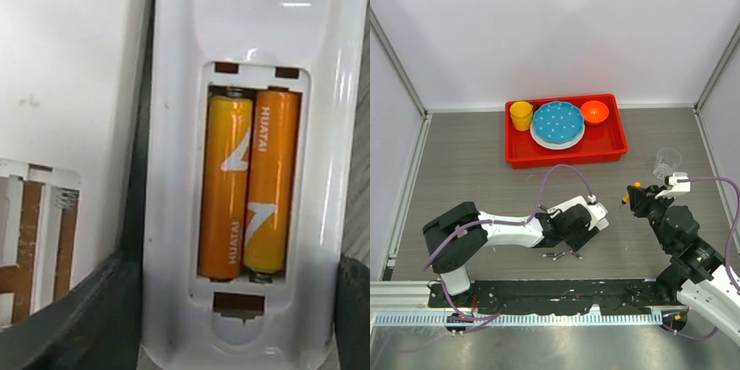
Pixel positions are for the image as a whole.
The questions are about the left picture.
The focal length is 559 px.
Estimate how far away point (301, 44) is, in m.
0.123
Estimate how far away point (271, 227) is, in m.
0.128
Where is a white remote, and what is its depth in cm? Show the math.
Location: (264, 27)
Edge pixels: (150, 107), (352, 121)
Span in pixels = sqrt((352 - 150)^2 + (121 - 107)^2) = 202 px
Real span: about 4.6 cm
Depth = focal length * real span / span in pixels = 559 * 4.6 / 202 = 12.7 cm
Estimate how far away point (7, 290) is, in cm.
14.1
